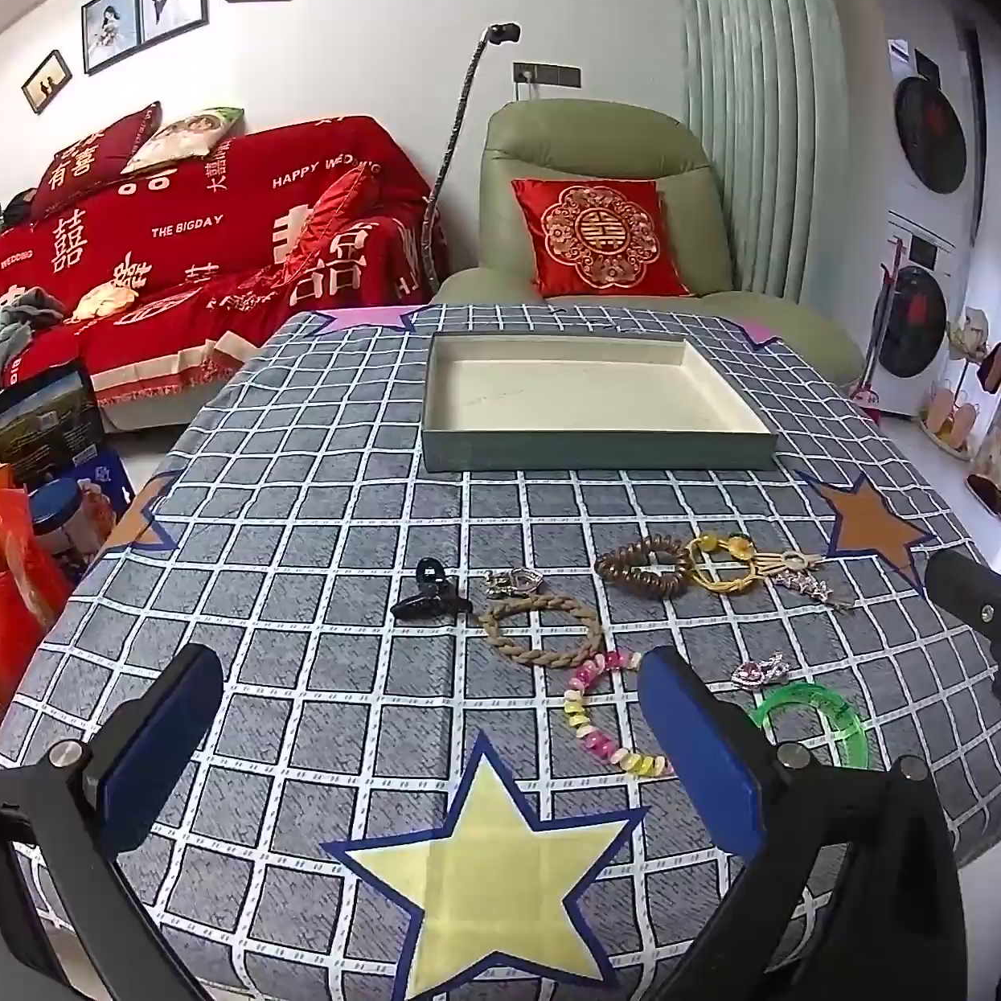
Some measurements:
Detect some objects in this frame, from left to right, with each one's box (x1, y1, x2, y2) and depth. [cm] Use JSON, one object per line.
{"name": "red cushion", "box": [31, 101, 161, 222], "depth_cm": 127.0}
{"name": "red cushion", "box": [280, 162, 379, 281], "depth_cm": 105.3}
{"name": "black hair clip", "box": [391, 558, 474, 621], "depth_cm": 25.7}
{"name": "shallow rectangular box", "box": [422, 331, 778, 472], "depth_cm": 43.7}
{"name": "green armchair", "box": [435, 99, 863, 386], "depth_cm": 112.4}
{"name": "brown braided hair tie", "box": [478, 595, 604, 668], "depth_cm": 23.7}
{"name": "silver hair clip", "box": [484, 567, 544, 599], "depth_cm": 27.4}
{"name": "red cushion", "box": [512, 179, 692, 297], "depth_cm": 106.0}
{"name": "beaded bracelet", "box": [564, 651, 671, 777], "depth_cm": 18.1}
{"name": "brown coil hair tie", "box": [594, 535, 693, 600], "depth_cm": 27.6}
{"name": "yellow hair tie", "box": [687, 532, 759, 595], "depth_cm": 27.0}
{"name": "silver hair clip", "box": [732, 653, 790, 691], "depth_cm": 20.3}
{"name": "silver hair clip", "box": [771, 572, 855, 612], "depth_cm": 24.7}

